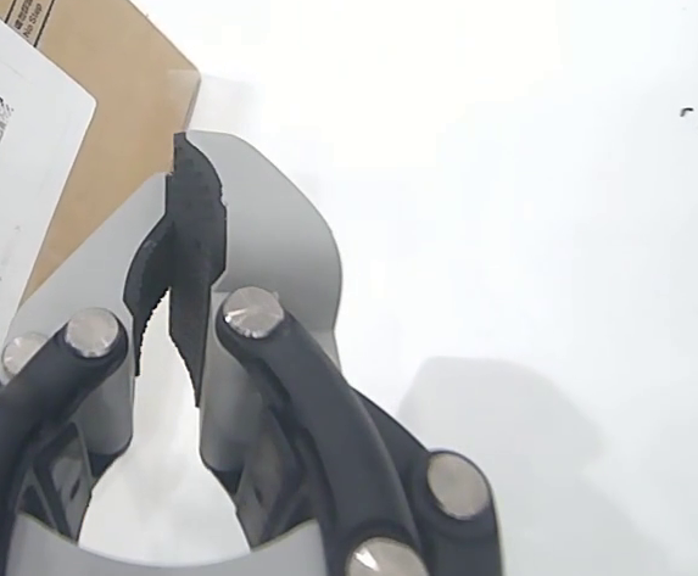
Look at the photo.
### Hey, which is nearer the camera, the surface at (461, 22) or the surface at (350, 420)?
The surface at (350, 420).

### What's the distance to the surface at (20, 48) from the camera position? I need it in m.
0.179 m.

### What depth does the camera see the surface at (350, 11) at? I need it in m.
0.272 m.

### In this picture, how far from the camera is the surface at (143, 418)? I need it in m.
0.255 m.

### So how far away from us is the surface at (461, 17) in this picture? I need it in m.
0.253 m.

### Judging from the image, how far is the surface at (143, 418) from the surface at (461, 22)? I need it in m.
0.219 m.

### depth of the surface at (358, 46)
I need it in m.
0.266 m.

